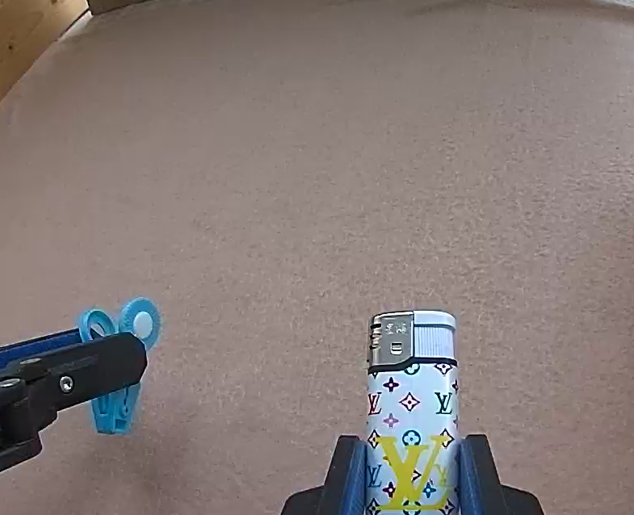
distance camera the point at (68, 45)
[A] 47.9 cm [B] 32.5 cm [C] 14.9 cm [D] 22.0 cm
A
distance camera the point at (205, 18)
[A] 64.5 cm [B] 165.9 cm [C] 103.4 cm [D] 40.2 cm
D
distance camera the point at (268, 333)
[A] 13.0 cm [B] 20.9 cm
B
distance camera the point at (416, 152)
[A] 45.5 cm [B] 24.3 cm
B
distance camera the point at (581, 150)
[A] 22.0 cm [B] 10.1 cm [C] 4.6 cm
A
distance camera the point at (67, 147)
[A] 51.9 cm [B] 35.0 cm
B
